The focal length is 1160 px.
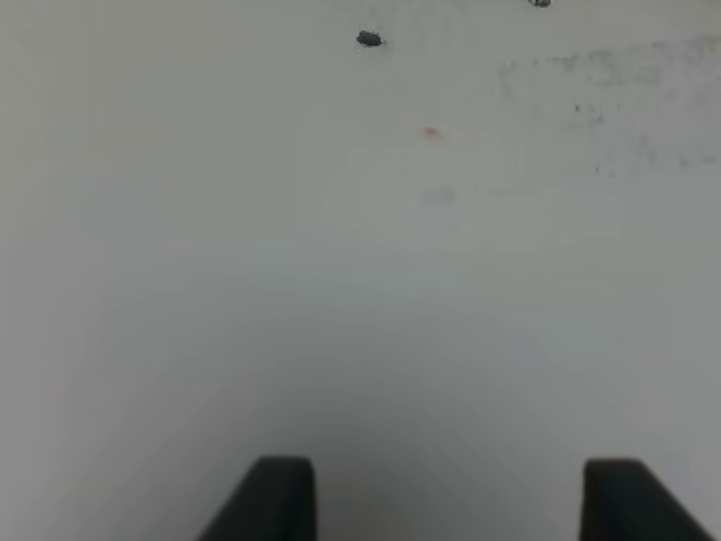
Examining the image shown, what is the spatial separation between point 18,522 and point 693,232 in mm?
230

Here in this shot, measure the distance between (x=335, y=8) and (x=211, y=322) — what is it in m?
0.142

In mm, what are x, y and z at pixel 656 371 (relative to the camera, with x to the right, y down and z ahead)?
(93, 32, 360)

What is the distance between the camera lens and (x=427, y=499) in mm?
340

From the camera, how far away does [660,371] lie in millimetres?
360

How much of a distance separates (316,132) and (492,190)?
6.6 cm

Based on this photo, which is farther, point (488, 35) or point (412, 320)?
point (488, 35)

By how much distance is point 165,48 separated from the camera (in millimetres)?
432

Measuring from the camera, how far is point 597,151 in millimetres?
405

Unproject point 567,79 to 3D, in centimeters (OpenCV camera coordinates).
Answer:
(7.6, -7.1, 42.3)

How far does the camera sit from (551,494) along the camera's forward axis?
0.340 meters

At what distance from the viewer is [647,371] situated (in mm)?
360

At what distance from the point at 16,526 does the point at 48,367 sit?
49 millimetres

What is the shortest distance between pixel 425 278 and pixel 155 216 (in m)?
0.093

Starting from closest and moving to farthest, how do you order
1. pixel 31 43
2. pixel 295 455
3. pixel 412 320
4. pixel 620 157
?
pixel 295 455 → pixel 412 320 → pixel 620 157 → pixel 31 43

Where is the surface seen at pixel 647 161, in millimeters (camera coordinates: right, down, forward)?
(101, -38, 403)

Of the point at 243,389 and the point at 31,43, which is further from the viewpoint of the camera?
the point at 31,43

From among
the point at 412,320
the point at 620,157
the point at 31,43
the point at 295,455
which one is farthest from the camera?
the point at 31,43

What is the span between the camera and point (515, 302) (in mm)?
373

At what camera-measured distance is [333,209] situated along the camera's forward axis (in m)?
0.394

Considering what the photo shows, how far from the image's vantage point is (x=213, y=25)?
1.440 ft

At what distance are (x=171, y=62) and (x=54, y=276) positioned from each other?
3.80 inches

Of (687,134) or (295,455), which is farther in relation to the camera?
(687,134)
